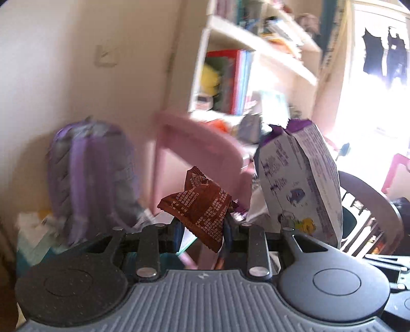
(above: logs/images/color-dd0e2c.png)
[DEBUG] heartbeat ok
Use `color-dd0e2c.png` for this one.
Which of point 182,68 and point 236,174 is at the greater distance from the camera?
That would be point 182,68.
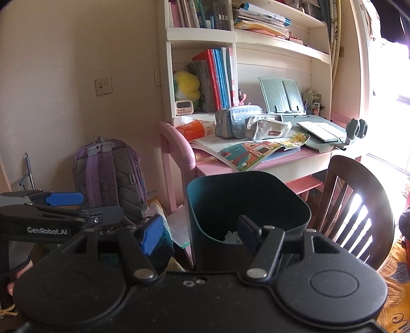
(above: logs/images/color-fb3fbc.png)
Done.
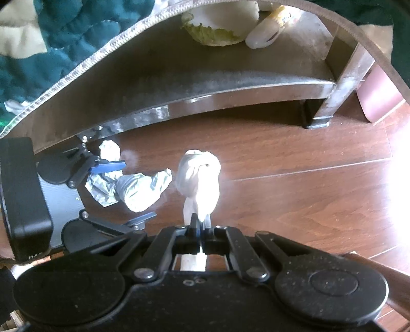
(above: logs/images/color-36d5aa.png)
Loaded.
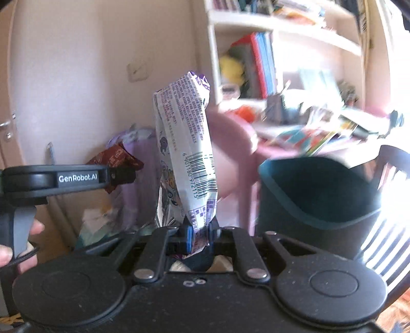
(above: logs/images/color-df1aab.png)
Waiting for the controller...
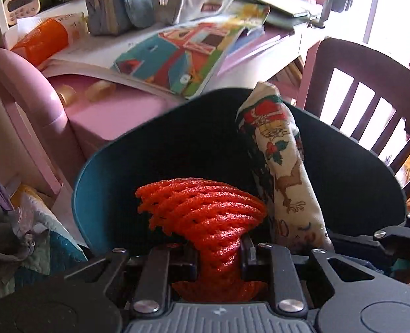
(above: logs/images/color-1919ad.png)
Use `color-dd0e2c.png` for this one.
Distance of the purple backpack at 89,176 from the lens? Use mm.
I'd say 576 millimetres.
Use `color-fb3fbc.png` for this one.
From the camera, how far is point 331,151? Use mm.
I'd say 616 millimetres.
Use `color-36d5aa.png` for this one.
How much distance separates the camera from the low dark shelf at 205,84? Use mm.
I'd say 163 millimetres.
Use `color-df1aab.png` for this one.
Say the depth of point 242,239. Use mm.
Looks like 83 millimetres.
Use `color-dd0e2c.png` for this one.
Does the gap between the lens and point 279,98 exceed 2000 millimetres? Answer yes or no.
No.
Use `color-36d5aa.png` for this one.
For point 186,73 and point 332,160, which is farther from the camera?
The farther one is point 332,160.
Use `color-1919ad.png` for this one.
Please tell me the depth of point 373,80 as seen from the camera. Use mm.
338 millimetres or so.
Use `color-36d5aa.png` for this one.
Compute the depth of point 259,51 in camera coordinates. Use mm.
It's roughly 152 millimetres from the lens.
